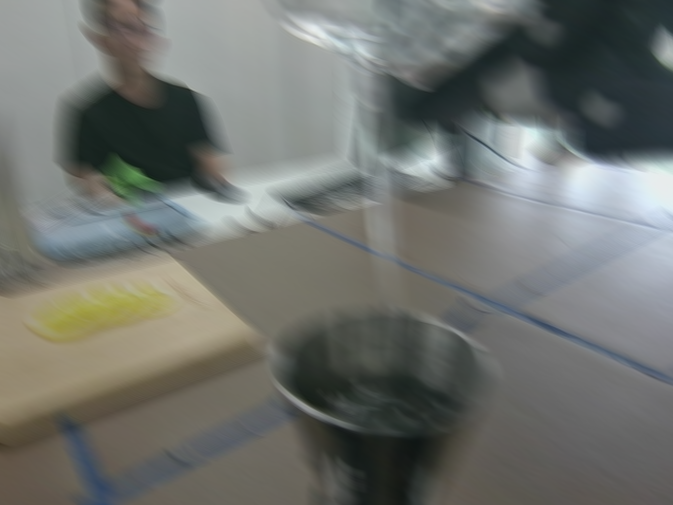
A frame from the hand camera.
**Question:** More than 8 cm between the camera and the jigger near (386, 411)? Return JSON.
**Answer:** {"result": true}

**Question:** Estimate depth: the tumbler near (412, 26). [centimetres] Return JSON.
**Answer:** {"result_cm": 11}

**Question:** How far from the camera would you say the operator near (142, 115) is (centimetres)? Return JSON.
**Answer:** {"result_cm": 163}

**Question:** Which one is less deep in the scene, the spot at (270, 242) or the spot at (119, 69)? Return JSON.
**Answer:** {"result": "spot at (270, 242)"}

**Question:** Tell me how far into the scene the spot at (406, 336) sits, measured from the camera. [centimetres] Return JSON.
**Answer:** {"result_cm": 13}

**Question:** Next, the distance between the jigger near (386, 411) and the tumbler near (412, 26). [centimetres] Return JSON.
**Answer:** {"result_cm": 9}

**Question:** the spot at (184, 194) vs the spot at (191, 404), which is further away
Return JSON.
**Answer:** {"result": "spot at (184, 194)"}

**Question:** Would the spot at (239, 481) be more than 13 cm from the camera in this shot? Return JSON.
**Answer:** {"result": true}

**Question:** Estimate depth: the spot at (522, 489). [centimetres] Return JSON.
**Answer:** {"result_cm": 30}

